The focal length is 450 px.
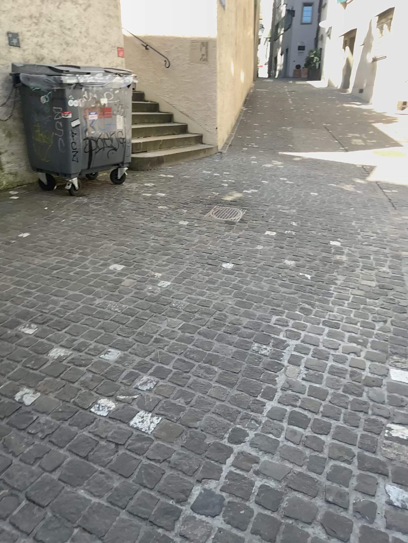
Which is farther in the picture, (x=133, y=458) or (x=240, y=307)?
(x=240, y=307)

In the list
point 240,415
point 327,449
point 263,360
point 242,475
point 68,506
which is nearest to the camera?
point 68,506

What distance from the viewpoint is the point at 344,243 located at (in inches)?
162

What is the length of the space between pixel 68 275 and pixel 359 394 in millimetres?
2017

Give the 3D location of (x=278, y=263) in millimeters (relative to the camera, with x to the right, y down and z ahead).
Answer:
(576, -54, 3555)

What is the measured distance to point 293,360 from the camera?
2.33 metres

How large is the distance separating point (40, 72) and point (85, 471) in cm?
412

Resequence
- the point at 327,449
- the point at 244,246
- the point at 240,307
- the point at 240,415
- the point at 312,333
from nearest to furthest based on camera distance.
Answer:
the point at 327,449
the point at 240,415
the point at 312,333
the point at 240,307
the point at 244,246

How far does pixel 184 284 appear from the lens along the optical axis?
3080mm

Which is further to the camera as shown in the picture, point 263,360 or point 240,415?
point 263,360

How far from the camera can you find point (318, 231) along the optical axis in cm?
441

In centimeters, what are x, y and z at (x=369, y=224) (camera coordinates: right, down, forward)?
(173, -47, 476)

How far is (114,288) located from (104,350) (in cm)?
71

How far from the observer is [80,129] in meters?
4.84

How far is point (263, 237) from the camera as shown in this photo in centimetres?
409

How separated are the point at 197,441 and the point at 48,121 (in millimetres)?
3943

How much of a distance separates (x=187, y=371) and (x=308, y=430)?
632 millimetres

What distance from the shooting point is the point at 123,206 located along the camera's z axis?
15.7ft

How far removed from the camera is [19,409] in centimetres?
189

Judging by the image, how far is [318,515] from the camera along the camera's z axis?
4.95ft

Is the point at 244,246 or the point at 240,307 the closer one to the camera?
the point at 240,307

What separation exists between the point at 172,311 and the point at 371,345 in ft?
3.77

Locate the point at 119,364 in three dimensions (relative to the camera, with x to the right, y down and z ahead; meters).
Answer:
(-0.42, 0.46, 2.21)
